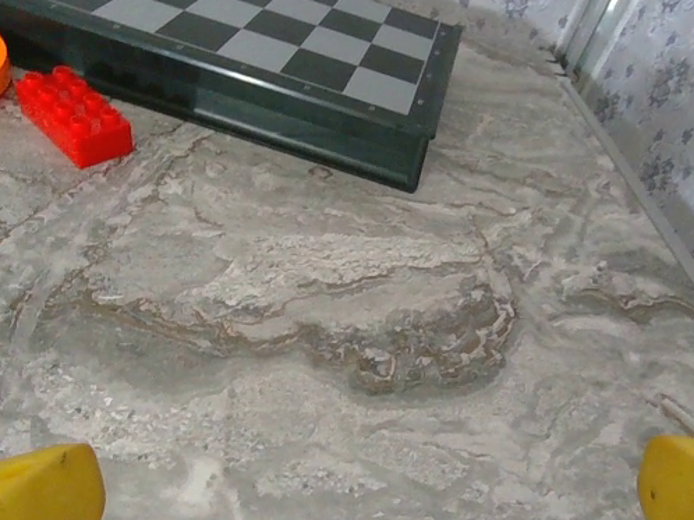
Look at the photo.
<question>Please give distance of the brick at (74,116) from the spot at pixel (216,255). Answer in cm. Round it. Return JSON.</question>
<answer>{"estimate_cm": 11}</answer>
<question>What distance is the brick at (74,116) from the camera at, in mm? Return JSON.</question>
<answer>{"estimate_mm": 284}</answer>
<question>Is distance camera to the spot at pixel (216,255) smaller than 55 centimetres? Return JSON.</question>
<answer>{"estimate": true}</answer>
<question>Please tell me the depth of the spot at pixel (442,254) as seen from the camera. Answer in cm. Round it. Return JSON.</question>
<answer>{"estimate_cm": 30}</answer>
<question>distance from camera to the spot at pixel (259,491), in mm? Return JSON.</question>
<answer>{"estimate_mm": 195}</answer>
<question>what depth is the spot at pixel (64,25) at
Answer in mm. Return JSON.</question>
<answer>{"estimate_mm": 318}</answer>
